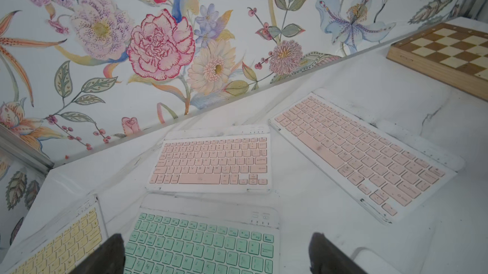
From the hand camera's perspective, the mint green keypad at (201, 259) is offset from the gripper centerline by 17.6cm down.
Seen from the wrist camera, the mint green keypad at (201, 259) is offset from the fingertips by 2.3cm left.
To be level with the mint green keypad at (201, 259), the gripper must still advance 10.3cm.
